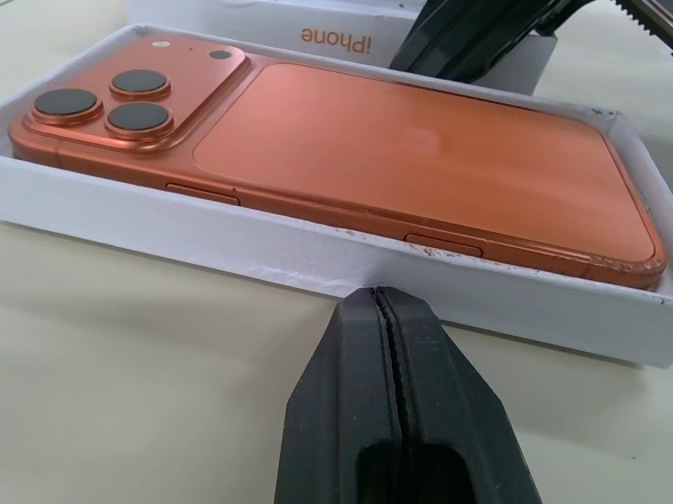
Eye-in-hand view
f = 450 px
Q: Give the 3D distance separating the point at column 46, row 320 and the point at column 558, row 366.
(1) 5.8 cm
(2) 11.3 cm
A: 2
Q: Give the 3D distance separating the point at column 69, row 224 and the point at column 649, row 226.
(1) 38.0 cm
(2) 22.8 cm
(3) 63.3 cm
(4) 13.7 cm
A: 4
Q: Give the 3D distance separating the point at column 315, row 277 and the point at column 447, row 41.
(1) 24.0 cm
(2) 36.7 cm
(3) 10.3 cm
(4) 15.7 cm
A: 3
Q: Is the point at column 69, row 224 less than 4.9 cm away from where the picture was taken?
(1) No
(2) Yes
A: 1
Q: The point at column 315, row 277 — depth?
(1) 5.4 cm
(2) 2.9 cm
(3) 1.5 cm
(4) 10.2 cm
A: 4
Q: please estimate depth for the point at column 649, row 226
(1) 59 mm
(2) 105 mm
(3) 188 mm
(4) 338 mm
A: 2
